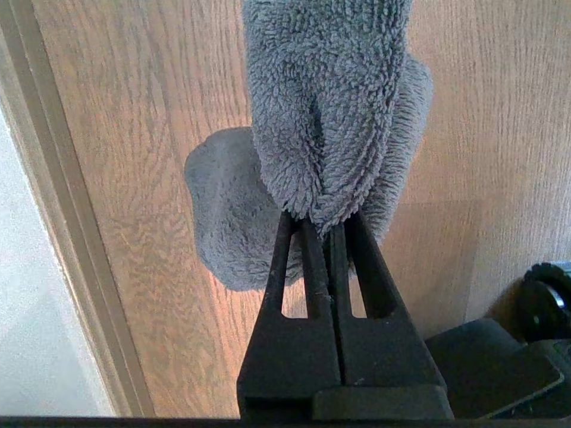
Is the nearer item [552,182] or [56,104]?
[56,104]

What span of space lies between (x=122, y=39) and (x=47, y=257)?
0.246 meters

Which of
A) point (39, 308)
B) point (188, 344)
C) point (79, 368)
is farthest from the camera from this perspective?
point (188, 344)

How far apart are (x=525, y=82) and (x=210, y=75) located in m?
0.348

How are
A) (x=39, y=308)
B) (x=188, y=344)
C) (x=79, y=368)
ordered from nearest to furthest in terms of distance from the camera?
(x=39, y=308)
(x=79, y=368)
(x=188, y=344)

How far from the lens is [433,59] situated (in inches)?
16.57

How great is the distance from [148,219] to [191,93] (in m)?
0.169

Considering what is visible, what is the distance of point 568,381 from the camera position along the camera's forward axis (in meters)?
0.316

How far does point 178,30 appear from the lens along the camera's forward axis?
1.324ft

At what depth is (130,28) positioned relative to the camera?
0.401m

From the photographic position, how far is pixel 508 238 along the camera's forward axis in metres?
0.513

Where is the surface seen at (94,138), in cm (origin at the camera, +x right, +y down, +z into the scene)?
(-22.1, -8.7, 44.7)

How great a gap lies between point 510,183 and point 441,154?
10.0cm

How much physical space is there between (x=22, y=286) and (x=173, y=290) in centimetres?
19.2

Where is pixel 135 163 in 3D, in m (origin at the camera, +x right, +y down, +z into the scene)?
(-0.179, -0.060, 0.462)

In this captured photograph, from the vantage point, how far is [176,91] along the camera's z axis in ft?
1.408

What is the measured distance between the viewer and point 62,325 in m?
0.443

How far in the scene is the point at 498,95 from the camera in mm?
436

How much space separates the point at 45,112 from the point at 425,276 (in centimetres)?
50.3

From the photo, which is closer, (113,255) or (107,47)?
(107,47)

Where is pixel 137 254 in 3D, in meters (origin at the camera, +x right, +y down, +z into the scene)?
(-0.198, 0.054, 0.515)

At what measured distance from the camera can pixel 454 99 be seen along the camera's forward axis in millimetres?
439
